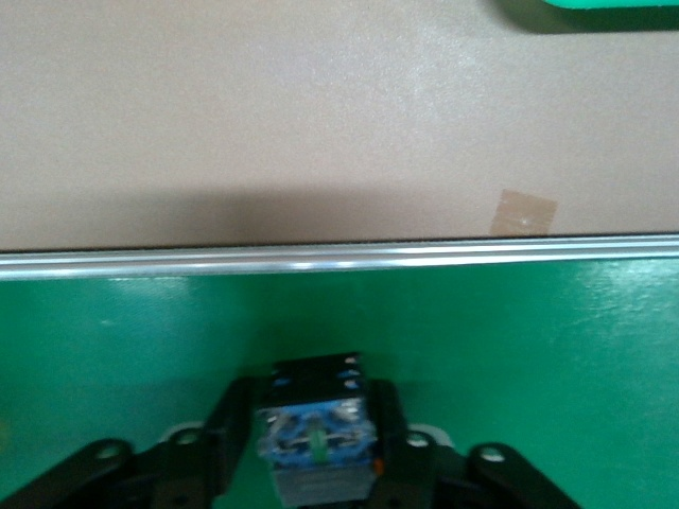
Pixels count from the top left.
depth of the spot at pixel (45, 462)
In millimeters, please. No need to be exact. Digits only.
165
Which one is more distant from the lens: the black-bodied push-button switch located at (316, 446) or the spot at pixel (127, 426)?
spot at pixel (127, 426)
Tell me which of the spot at pixel (87, 214) and the spot at pixel (593, 337) sits nearer to the lens.
spot at pixel (593, 337)
Please tell me the depth of the spot at pixel (402, 354) as seen from the camera. In millimeters, please. No need to be exact. Digits only.
151
Report the depth value at the spot at pixel (23, 243). In millimeters, please. No need to be exact. Digits only.
207
how far away is the black-bodied push-button switch located at (316, 446) from the spot at pixel (127, 426)
In millimeters, please. No need to be exact. Digits only.
83
Quick one: depth of the spot at pixel (31, 353), in millimeters? No need to be exact. Digits only.
151
